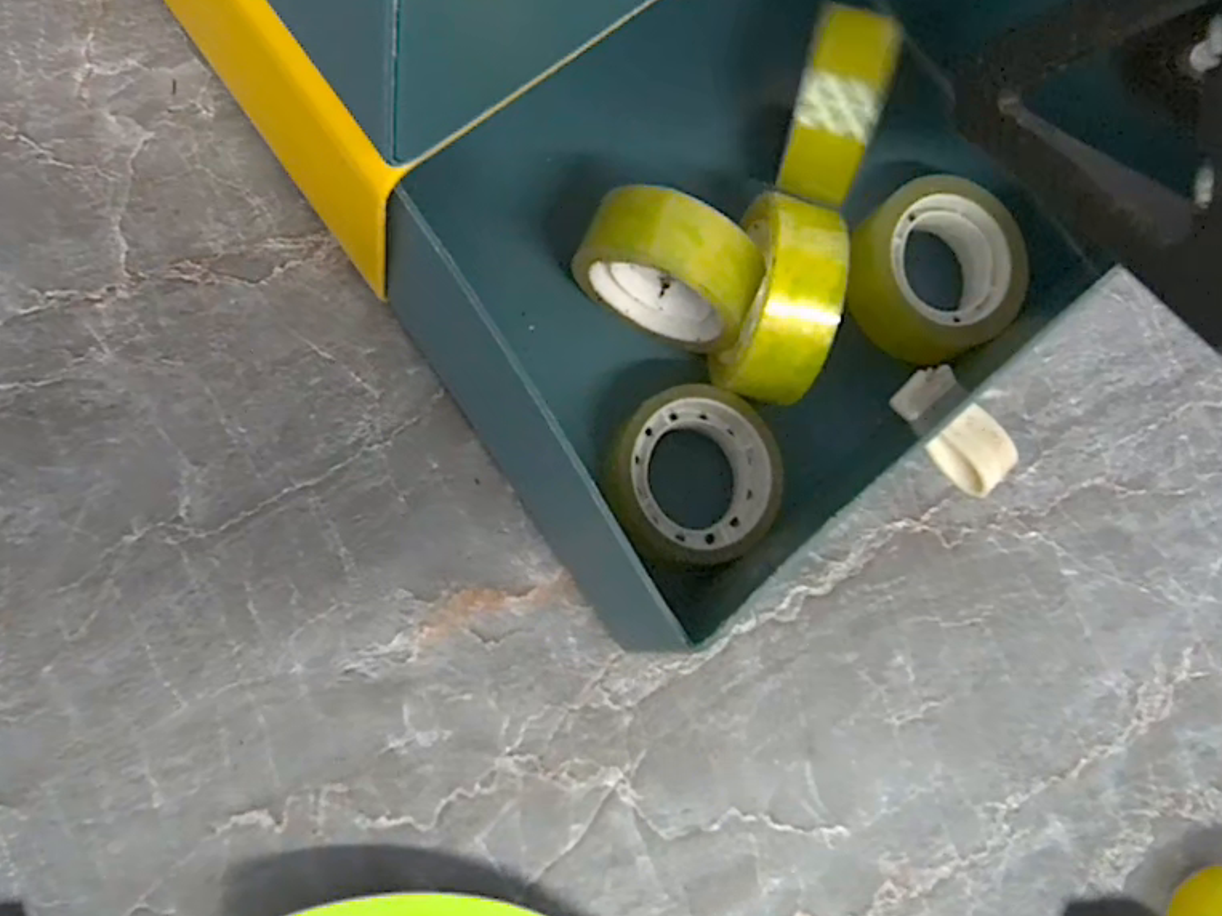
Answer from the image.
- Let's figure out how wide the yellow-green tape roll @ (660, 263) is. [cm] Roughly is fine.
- 4 centimeters
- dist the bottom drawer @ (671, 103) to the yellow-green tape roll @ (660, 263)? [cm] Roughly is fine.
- 8 centimeters
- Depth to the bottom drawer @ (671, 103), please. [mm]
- 316 millimeters
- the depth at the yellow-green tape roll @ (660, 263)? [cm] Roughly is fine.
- 26 centimeters
